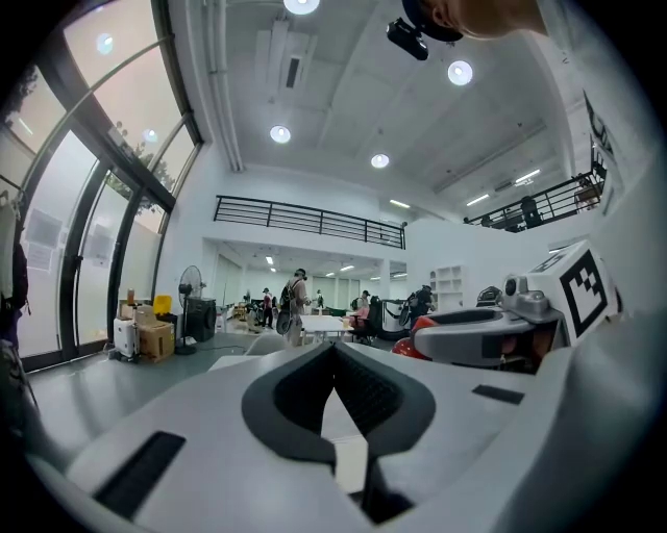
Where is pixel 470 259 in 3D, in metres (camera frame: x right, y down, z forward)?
(3.216, -0.154, 2.985)

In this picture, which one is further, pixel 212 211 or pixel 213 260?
pixel 213 260

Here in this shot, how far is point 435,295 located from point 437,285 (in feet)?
0.85

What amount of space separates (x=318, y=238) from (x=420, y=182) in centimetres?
524.6

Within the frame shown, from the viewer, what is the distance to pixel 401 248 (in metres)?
5.52

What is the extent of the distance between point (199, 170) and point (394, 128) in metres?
5.34

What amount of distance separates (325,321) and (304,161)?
193.82 inches

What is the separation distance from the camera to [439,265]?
12.399ft

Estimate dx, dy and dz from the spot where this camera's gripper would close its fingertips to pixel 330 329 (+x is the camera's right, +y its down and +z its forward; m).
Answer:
(-0.027, 0.713, 1.716)

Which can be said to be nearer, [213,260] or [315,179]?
[213,260]

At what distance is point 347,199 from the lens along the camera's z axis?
5148mm

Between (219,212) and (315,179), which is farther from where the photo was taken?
(315,179)

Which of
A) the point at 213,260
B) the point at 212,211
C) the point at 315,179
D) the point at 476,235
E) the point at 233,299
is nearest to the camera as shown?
the point at 476,235

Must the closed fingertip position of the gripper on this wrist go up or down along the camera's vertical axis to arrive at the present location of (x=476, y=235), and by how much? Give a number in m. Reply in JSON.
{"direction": "up", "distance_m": 0.776}

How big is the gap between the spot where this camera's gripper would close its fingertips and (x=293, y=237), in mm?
4320

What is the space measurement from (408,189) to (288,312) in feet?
20.99

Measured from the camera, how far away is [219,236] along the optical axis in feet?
11.72

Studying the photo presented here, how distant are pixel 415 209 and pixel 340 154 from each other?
151.55 inches

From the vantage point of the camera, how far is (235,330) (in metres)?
4.32

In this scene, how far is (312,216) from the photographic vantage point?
4558mm

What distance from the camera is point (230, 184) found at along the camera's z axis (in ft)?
13.07

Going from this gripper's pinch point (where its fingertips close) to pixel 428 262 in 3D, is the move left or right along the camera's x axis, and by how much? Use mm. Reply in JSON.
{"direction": "right", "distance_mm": 2788}

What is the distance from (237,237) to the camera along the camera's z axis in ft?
12.24

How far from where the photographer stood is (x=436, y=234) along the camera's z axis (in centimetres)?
401.6

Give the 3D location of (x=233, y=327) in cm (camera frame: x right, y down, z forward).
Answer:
(-334.2, 208.2, 465.5)

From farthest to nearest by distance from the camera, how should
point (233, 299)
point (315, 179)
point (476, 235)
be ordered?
point (233, 299)
point (315, 179)
point (476, 235)

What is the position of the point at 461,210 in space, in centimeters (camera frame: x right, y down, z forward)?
(684.5, -296.4, 676.8)
